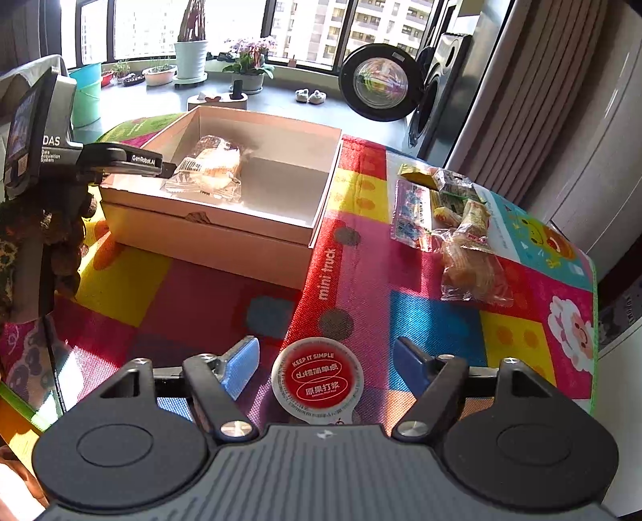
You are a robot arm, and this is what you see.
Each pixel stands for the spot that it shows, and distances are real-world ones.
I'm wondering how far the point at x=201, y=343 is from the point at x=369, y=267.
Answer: 0.168 m
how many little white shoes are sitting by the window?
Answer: there are two little white shoes.
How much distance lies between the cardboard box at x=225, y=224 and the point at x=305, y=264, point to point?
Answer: 0.068 m
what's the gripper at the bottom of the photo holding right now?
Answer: it isn't holding anything, its jaws are open.
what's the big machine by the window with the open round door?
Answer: a washing machine
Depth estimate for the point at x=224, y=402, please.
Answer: 0.067 m
